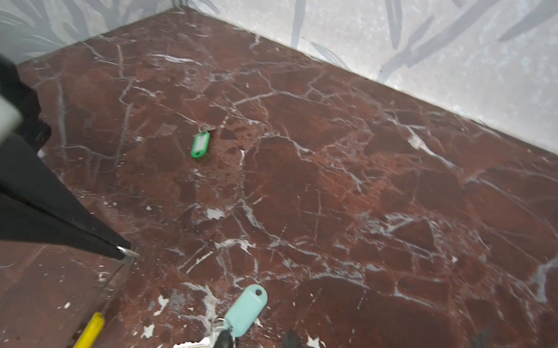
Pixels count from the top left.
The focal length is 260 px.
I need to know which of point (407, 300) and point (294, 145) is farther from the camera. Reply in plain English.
Of point (407, 300) and point (294, 145), the one sitting further away is point (294, 145).
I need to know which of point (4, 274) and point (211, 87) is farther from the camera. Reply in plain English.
Of point (4, 274) and point (211, 87), the one sitting further away is point (211, 87).
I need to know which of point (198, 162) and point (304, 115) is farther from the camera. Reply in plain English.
Of point (198, 162) and point (304, 115), the one sitting further away is point (304, 115).
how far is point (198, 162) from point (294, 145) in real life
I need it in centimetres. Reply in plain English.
The vector from point (294, 145) to point (198, 162) has a length of 13.4 cm.
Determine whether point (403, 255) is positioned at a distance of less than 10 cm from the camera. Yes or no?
No
